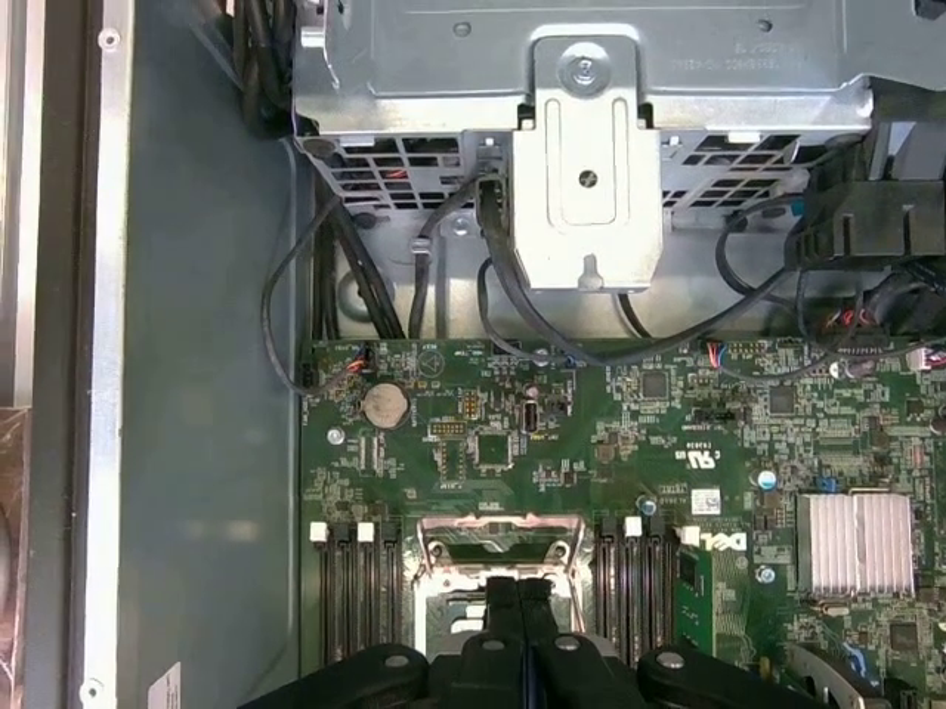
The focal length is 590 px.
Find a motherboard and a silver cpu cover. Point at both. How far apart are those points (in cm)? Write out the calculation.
Motherboard: at (711, 510), depth ≈ 26.4 cm
Silver cpu cover: at (855, 538), depth ≈ 25.5 cm
Offset in the image plane ≈ 6.1 cm
Depth offset = 26.4 - 25.5 = 0.9 cm
Total distance = √(offset in the image plane² + depth offset²) = √(6.1² + 0.9²) = 6.2 cm
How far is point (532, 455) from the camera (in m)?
0.266
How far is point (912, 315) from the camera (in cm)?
26.5
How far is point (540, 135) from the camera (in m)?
0.190
